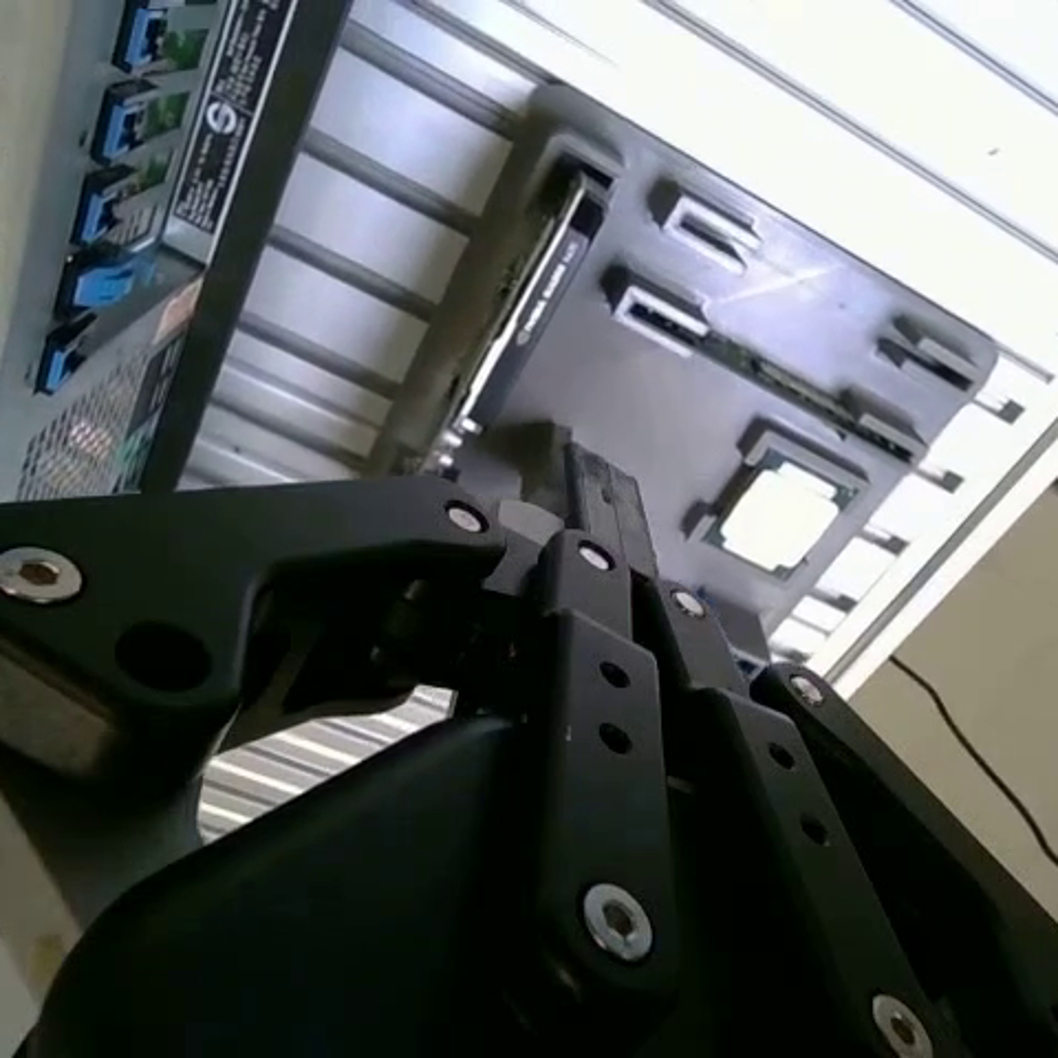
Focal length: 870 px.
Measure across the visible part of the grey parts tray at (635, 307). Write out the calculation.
Physical size ≈ 21.5 cm
Edges: (457, 272), (904, 478)
Apparent size = √((904 − 457)² + (478 − 272)²) = 492 px
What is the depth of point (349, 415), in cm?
38.5
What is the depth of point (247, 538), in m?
0.087
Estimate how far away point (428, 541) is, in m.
0.103
